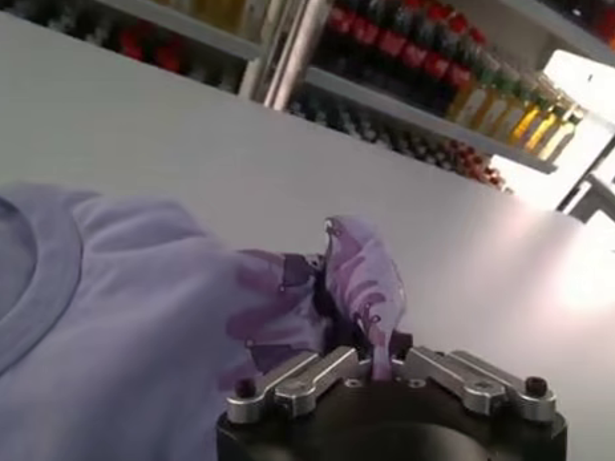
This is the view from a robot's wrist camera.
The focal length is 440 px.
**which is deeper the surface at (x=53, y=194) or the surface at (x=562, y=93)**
surface at (x=562, y=93)

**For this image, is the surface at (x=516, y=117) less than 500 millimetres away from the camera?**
no

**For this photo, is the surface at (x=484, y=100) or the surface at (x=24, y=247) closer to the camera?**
surface at (x=24, y=247)

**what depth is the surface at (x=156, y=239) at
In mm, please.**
258

